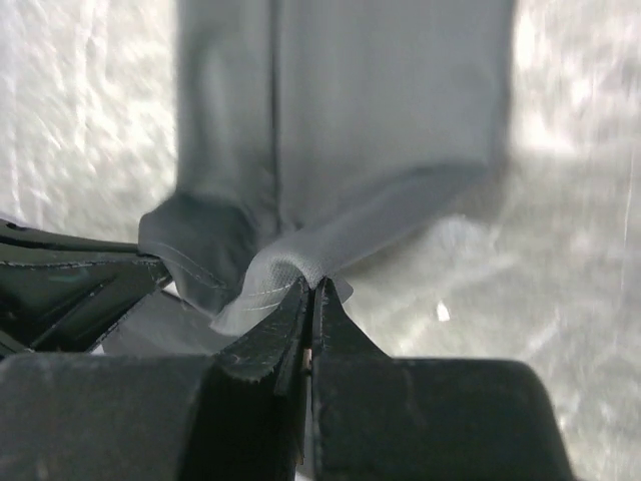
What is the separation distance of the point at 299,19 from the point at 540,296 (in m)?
0.20

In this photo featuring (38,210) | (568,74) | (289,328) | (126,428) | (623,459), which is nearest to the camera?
(126,428)

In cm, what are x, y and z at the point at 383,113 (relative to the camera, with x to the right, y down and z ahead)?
(2.9, -6.6, 20.8)

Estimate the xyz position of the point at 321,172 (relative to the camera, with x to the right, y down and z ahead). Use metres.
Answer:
(-0.005, -0.040, 0.237)

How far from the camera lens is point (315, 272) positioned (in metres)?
0.15

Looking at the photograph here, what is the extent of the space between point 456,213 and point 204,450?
0.19m

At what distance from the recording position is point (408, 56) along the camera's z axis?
0.19 m

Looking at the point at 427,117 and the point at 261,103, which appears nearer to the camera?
the point at 427,117

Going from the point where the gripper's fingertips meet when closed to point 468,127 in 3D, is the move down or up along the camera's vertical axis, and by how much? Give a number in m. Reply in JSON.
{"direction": "up", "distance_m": 0.071}

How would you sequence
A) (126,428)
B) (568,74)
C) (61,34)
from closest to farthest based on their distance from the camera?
(126,428), (568,74), (61,34)

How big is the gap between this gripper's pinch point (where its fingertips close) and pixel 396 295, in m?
0.10

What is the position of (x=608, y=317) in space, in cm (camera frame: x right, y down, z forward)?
(13.0, 3.6, 18.1)

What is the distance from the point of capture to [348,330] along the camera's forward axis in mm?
93

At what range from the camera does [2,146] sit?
1.576 ft

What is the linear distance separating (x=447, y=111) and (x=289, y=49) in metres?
0.10

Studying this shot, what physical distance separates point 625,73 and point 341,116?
5.09 inches

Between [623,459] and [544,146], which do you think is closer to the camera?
[544,146]

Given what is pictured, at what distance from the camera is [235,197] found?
0.904 ft

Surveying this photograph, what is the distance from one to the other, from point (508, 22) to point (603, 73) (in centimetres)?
4.4

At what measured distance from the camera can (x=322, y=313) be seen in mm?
105

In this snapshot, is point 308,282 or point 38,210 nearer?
point 308,282

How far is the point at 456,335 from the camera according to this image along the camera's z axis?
0.23 metres

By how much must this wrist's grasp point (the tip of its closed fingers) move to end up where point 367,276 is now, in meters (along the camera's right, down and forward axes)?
(0.029, 0.005, 0.097)

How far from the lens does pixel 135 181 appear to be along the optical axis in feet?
1.15

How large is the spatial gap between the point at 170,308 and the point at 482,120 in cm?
31.3

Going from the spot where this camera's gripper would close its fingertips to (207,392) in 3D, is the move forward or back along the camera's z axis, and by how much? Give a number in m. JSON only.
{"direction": "back", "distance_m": 0.114}

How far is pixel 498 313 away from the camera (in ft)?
0.68
